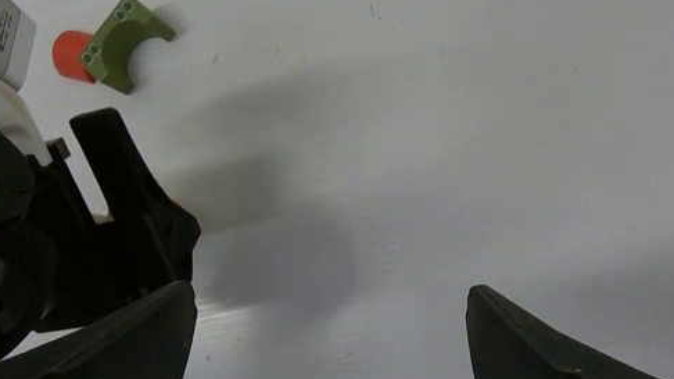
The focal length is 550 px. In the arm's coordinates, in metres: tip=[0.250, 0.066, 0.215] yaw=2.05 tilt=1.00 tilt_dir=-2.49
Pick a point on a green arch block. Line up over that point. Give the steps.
Green arch block: pixel (126, 40)
Going straight down, the gripper lands at: (423, 289)
Error right in the picture ≈ -0.210 m
Error up in the picture ≈ 0.178 m
Picture right, in the arm's axes = (cos(yaw), sin(yaw)) = (cos(2.05), sin(2.05)) = (-0.461, 0.887)
Picture up, in the arm's axes = (-sin(yaw), cos(yaw)) = (-0.887, -0.461)
Move = error right · picture right + error up · picture up = -0.210 · (-0.461, 0.887) + 0.178 · (-0.887, -0.461) = (-0.061, -0.268) m
Target = tip + move = (0.250, 0.066) + (-0.061, -0.268) = (0.189, -0.202) m
Length of the move = √((-0.061)² + (-0.268)²) = 0.275 m
Lined up before the move (within 0.02 m)? 0.275 ≥ 0.02, so no
